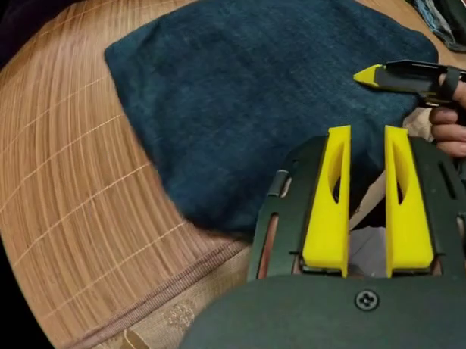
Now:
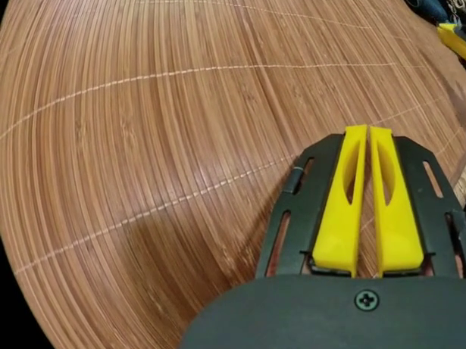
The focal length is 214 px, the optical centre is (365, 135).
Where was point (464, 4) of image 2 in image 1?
out of view
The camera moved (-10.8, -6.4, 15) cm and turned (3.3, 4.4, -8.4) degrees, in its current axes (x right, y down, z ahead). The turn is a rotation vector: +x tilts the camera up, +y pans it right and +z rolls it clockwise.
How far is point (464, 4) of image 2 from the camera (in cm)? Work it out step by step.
Same point in image 1: out of view, so can't triangulate
Depth: about 97.7 cm
